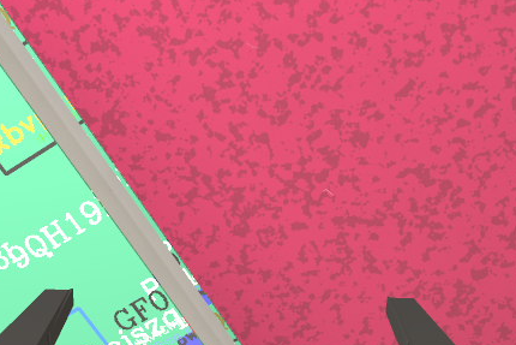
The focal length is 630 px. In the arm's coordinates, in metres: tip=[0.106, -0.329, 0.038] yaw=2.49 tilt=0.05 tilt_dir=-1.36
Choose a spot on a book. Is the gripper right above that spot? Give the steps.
Book: pixel (13, 218)
Spot straight below the gripper: (242, 192)
Error right in the picture ≈ -0.067 m
Error up in the picture ≈ -0.002 m
Picture right, in the arm's axes = (cos(yaw), sin(yaw)) = (cos(2.49), sin(2.49)) = (-0.795, 0.606)
Picture up, in the arm's axes = (-sin(yaw), cos(yaw)) = (-0.606, -0.795)
Move = error right × picture right + error up × picture up = -0.067 × (-0.795, 0.606) + (-0.002) × (-0.606, -0.795) = (0.054, -0.039) m
Goal = tip + move = (0.106, -0.329) + (0.054, -0.039) = (0.160, -0.368) m
Distance to move = √(0.054² + (-0.039)²) = 0.067 m
Lined up (within 0.02 m)? 0.067 ≥ 0.02, so no
